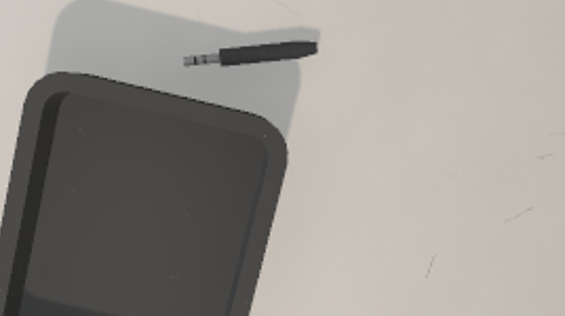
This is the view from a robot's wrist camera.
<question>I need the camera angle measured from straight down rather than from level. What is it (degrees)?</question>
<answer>8 deg</answer>
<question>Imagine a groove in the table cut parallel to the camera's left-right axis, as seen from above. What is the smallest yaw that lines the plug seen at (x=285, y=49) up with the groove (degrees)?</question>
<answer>5 deg</answer>
